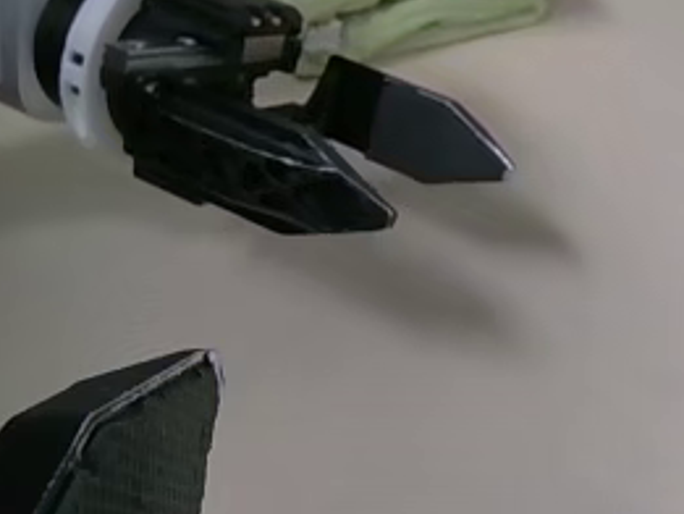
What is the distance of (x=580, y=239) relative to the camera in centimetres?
37.9

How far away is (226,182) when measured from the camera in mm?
304

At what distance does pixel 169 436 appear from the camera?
89mm

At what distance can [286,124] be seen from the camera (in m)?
0.302

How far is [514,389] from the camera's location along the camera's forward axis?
0.318 metres

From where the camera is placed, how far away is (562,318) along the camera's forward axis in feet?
1.127

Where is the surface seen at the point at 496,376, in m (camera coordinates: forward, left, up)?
(0.324, -0.049, -0.038)

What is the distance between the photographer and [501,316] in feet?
1.140

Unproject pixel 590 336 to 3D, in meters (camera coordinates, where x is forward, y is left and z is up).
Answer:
(0.335, -0.082, -0.026)

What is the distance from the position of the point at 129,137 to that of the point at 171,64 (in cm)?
2.6

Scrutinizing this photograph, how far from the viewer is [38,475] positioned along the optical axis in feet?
0.238

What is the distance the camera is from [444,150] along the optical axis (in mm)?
337

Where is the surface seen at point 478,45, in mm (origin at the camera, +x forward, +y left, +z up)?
(531, -70, 107)
